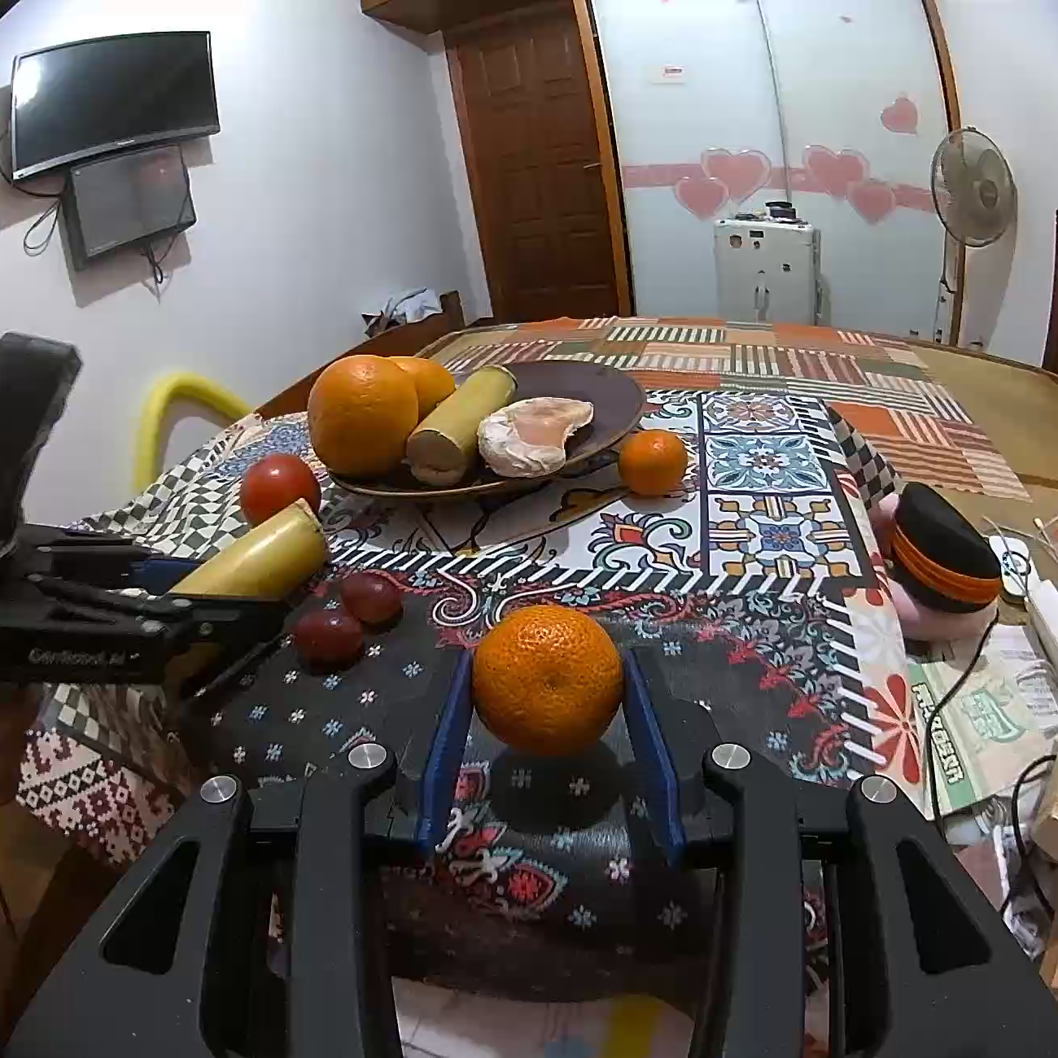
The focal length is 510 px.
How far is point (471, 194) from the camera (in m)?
2.361
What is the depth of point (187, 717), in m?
0.156
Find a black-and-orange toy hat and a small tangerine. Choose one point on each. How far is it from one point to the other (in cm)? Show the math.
Black-and-orange toy hat: at (941, 557), depth ≈ 29.1 cm
Small tangerine: at (548, 680), depth ≈ 10.7 cm
Offset across the image ≈ 29.9 cm
Depth offset = 29.1 - 10.7 = 18.4 cm
Distance = √(offset across the image² + depth offset²) = √(29.9² + 18.4²) = 35.1 cm
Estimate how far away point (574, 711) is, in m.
0.106
